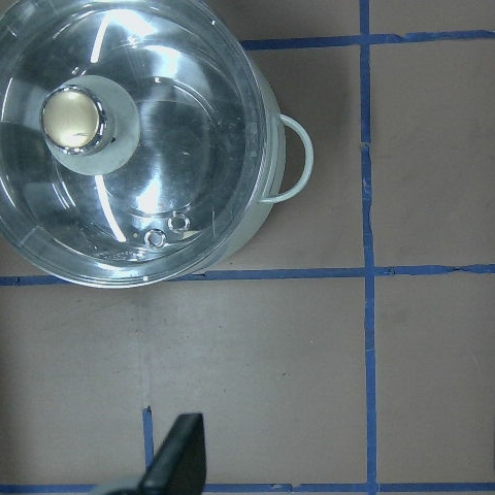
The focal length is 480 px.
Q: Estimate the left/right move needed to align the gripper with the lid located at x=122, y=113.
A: Around 145mm left.
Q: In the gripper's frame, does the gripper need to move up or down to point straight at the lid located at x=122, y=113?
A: You'd move up.
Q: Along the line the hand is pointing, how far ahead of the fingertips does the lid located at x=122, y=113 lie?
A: Close to 184mm.
